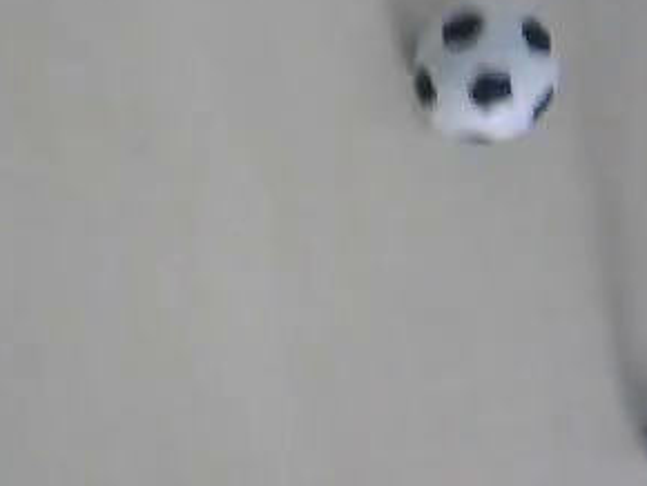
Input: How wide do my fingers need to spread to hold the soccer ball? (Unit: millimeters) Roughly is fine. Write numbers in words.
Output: thirty-eight millimetres
